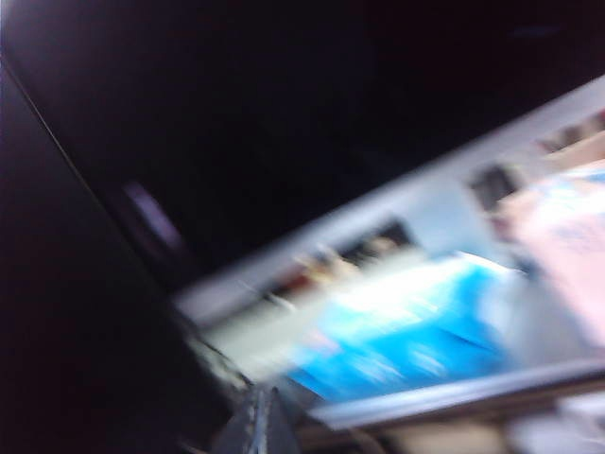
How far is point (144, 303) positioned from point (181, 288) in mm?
51

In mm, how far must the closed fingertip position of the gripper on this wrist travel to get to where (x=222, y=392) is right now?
477

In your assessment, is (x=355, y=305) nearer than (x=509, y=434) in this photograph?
No

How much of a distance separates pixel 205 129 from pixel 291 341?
15.85 inches

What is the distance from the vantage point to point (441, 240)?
0.443 metres

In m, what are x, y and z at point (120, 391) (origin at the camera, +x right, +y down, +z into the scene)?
(-0.225, 0.199, 0.520)

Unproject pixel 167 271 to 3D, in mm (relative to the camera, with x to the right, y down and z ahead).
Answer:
(-165, 55, 509)

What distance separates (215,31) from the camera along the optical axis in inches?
14.85

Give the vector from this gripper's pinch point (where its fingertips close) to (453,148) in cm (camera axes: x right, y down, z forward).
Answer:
(11.6, -9.4, 22.2)

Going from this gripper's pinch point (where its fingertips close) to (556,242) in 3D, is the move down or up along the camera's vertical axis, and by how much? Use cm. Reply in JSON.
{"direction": "up", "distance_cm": 2.6}

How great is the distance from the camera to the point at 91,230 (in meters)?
0.505

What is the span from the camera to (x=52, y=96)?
0.486 meters

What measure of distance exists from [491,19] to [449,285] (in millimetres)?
206

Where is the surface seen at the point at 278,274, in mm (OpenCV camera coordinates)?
(-30, 50, 435)

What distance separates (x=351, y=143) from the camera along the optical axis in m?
0.354

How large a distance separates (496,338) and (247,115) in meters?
0.284

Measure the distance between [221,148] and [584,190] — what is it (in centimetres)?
30.8

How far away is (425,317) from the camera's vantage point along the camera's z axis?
1.125 feet

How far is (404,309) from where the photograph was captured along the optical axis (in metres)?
0.380

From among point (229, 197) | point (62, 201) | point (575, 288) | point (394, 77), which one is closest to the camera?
point (575, 288)

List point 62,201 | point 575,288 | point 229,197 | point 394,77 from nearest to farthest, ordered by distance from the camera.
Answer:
point 575,288 → point 394,77 → point 229,197 → point 62,201

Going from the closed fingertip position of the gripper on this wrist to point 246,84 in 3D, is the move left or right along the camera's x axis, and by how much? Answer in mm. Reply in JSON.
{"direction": "left", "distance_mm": 46}

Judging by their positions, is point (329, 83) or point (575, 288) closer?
point (575, 288)

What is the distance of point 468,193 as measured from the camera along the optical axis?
16.33 inches

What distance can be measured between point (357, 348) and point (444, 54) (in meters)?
0.244

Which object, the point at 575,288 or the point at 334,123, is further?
the point at 334,123

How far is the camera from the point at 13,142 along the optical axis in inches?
18.96
